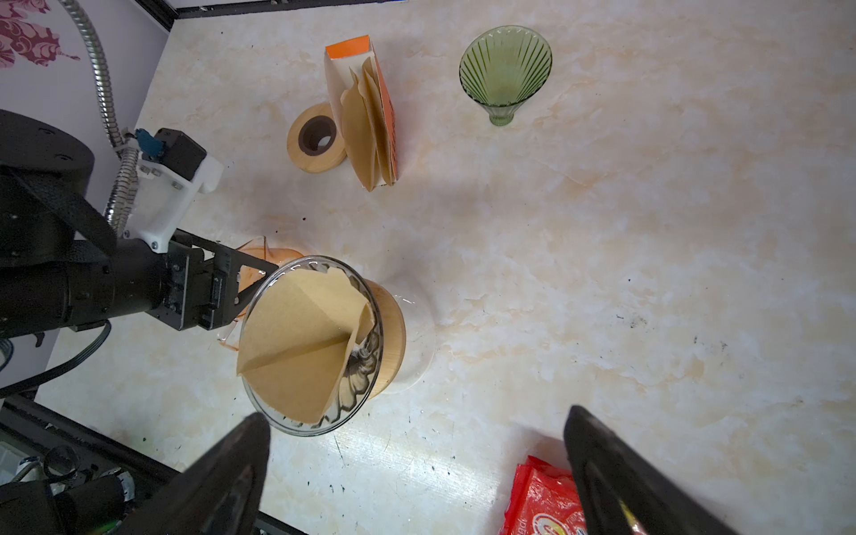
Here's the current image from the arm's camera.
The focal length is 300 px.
Measured directly from the gripper's fingertips, is the dripper at x=360, y=371 at most 3 inches away?
no
To open up space between the gripper and the coffee filter at x=302, y=342, which way should the gripper move sideways?
right
In the direction the gripper is pointing, would moving 9.1 inches leave the fingertips short of the coffee filter at x=302, y=342?
no
